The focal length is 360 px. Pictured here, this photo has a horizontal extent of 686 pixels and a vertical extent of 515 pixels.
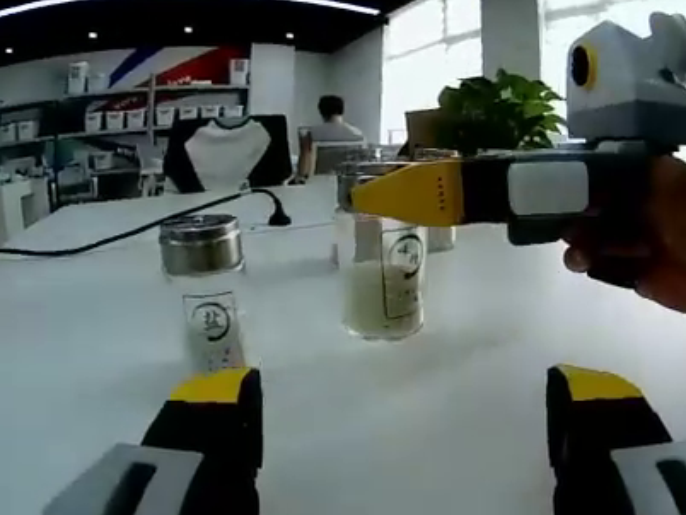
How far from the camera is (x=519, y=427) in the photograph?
0.140 meters

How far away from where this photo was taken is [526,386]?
0.551ft

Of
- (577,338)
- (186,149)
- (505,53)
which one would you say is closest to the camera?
(577,338)

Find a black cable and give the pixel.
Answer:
(125, 237)

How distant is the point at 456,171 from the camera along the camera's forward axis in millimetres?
127

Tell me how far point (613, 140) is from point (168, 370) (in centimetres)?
27.2

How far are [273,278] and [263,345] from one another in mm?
124

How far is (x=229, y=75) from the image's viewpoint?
4.469 metres

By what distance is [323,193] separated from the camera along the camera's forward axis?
97.4cm

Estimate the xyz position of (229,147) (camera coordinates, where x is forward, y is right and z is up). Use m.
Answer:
(1.176, -0.410, 0.370)

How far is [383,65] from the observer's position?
4.033m

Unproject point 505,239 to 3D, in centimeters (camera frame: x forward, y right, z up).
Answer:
(47.0, 22.9, 2.2)

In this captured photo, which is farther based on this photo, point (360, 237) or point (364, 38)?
point (364, 38)

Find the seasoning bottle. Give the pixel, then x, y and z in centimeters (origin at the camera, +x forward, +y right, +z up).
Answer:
[384, 271], at (16.4, 1.9, -0.7)

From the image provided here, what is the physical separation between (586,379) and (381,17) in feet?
15.972

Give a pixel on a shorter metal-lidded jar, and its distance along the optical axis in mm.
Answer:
[205, 300], 166 mm

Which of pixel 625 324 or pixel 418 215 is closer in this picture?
pixel 418 215

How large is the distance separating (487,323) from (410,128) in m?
0.999

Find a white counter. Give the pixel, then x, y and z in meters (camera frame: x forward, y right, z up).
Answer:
(413, 457), at (0.133, 0.026, -0.086)

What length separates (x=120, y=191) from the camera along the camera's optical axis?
4029mm

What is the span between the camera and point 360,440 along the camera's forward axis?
14.6cm
